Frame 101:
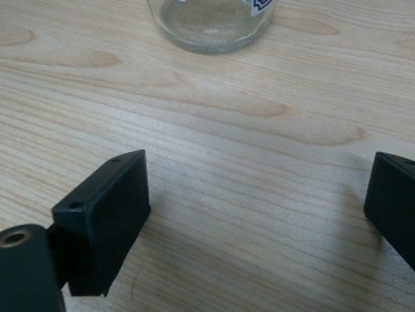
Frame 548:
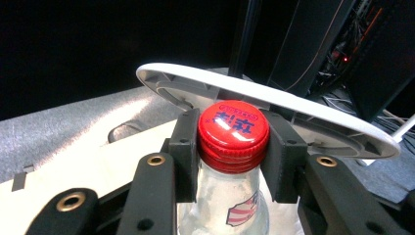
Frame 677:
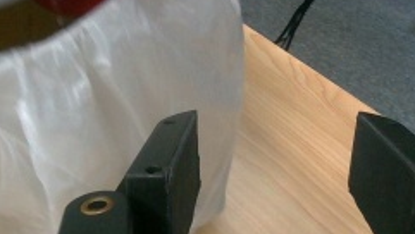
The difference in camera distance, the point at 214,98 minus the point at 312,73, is -241 millimetres.
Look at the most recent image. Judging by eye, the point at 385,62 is 1254 millimetres from the camera.
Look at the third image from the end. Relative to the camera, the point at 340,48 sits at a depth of 135 millimetres.
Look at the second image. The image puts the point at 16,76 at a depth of 1028 millimetres.
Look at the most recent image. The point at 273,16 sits 1406 millimetres from the camera.
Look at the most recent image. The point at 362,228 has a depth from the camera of 303 millimetres.
